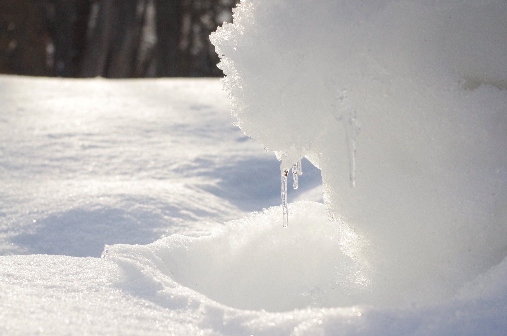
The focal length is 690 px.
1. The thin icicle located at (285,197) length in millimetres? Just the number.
74
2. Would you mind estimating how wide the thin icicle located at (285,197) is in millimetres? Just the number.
6
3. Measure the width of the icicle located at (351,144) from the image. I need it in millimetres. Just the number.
9
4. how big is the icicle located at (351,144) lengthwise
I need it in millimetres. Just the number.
85
